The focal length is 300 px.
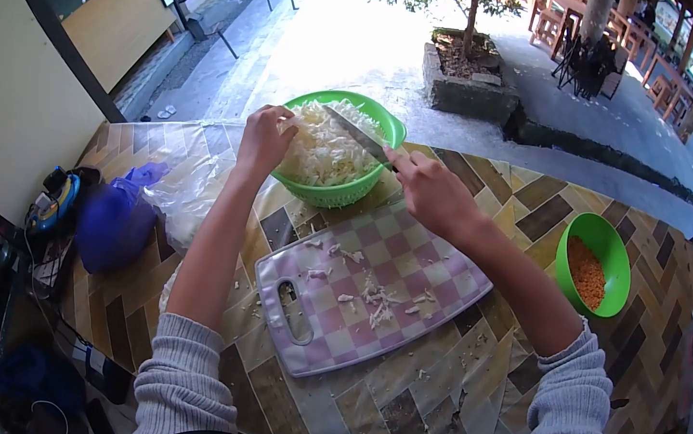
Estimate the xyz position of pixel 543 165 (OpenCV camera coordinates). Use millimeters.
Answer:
(1398, -359, 1727)

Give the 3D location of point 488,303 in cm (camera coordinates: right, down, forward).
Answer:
(24.2, 14.1, 43.9)

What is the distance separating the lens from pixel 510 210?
0.52m

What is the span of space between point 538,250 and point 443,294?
0.755 feet

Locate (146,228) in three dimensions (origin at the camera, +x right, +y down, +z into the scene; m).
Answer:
(-0.408, 0.022, 0.508)

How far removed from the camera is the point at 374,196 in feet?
1.78

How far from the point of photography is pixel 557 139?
2.08 meters

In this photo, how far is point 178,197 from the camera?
0.39 m

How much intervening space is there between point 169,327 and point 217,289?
0.07m

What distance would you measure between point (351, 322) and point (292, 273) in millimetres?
123

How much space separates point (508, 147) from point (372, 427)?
2207 millimetres

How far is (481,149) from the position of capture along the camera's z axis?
6.244 feet

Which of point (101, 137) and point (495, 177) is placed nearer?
point (495, 177)

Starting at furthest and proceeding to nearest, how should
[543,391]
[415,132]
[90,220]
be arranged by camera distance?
[415,132]
[90,220]
[543,391]

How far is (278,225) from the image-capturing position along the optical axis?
1.708 feet

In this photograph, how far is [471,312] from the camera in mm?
433

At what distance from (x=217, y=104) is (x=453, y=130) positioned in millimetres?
2676

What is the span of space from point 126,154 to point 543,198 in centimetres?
106.0

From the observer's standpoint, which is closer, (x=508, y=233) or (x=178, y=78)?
(x=508, y=233)

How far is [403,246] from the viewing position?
482 millimetres

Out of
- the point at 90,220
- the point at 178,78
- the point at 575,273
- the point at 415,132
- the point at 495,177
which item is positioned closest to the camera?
the point at 90,220

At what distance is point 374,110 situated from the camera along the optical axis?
1.657 feet

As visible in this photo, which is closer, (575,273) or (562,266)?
(562,266)
